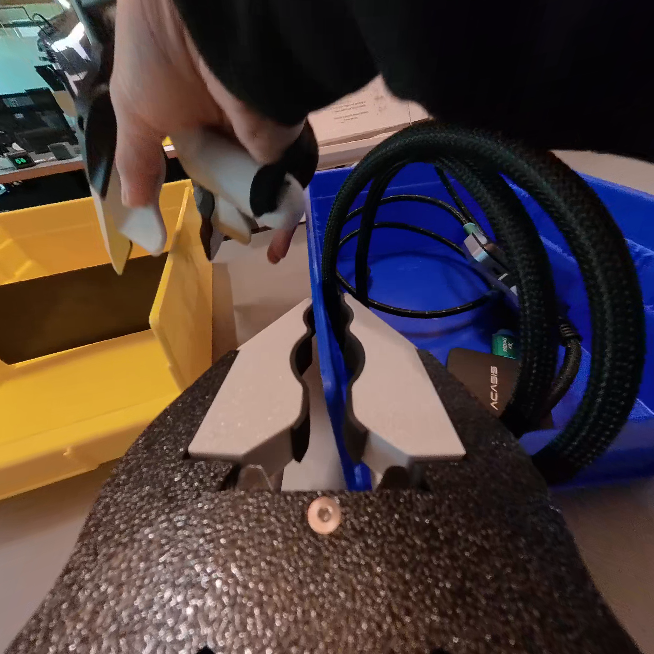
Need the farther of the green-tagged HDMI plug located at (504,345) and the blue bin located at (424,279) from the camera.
blue bin
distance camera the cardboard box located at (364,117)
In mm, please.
377
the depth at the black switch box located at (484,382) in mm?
176
